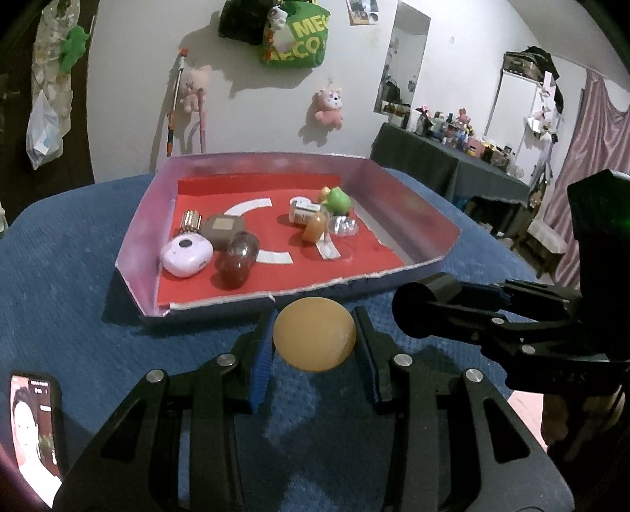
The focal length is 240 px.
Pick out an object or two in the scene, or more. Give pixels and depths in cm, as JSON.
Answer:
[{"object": "purple cardboard tray", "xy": [356, 285], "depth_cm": 20.0}, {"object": "smooth orange egg-shaped ball", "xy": [314, 334], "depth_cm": 10.4}]

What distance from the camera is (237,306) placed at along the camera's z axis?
16.2 centimetres

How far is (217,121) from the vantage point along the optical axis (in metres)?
1.11

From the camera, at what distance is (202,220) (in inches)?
11.07

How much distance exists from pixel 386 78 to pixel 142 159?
61.69 inches

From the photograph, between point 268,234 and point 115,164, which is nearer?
point 268,234

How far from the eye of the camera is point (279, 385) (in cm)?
15.1

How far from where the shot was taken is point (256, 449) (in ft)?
0.36

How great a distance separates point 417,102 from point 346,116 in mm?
573

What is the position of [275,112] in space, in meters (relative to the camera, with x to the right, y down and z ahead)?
(-0.210, -0.775, 1.189)

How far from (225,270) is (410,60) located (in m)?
1.77

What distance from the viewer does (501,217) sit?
1605mm

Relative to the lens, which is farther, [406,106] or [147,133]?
[406,106]

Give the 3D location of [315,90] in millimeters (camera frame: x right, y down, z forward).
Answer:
(19, -916, 1172)

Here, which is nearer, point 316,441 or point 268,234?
point 316,441

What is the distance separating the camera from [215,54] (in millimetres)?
857

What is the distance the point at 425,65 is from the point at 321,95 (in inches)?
33.60

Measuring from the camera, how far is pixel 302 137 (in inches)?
52.98
